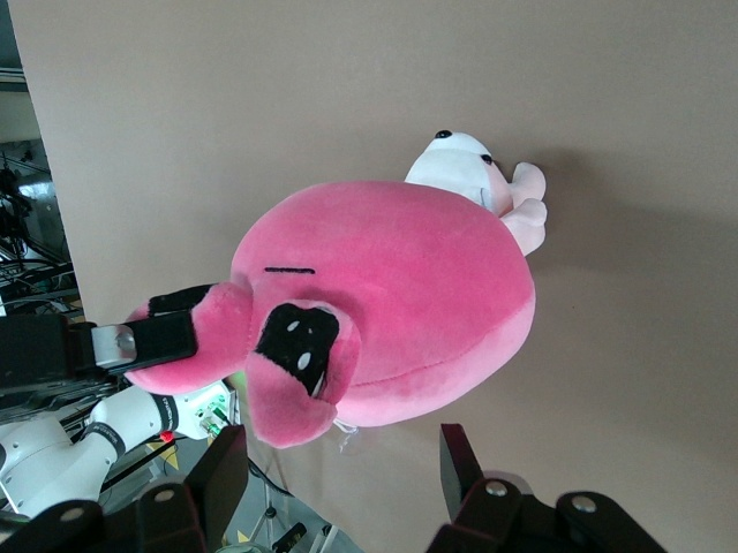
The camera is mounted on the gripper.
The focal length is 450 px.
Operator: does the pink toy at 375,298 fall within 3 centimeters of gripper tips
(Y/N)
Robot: N
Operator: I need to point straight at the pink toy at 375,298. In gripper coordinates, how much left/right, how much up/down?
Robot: right 1.3 centimeters; up 4.5 centimeters
